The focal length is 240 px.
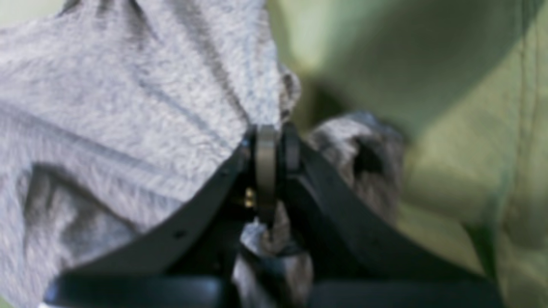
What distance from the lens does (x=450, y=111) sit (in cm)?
14.5

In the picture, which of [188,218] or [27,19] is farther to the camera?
[27,19]

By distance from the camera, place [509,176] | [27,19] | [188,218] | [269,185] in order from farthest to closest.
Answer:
[27,19] → [509,176] → [269,185] → [188,218]

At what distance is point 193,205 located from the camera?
0.228ft

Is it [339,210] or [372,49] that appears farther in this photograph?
[372,49]

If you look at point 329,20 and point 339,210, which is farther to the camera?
point 329,20

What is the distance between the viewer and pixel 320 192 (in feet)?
0.242

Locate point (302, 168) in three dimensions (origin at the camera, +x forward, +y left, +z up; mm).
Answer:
(88, -11, -5)

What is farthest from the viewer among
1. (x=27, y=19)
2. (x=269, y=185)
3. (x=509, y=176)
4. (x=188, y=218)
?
(x=27, y=19)

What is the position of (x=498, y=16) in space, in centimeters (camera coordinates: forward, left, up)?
(15.0, -14.6, 9.0)

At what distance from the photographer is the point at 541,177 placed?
5.45 inches

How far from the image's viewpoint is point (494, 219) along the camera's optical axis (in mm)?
138

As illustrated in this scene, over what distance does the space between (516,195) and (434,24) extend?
0.117 meters

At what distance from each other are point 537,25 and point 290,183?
19.8 centimetres

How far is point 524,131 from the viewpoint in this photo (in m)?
0.141

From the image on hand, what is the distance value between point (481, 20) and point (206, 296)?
0.704 feet

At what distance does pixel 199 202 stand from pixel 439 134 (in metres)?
0.147

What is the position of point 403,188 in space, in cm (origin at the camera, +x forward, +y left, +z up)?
(14.4, -7.9, -2.1)

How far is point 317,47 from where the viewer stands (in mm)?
155

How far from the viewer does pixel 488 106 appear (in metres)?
0.144

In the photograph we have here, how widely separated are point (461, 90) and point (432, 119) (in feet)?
0.086

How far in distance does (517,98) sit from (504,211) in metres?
0.071

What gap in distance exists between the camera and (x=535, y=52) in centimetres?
14.6
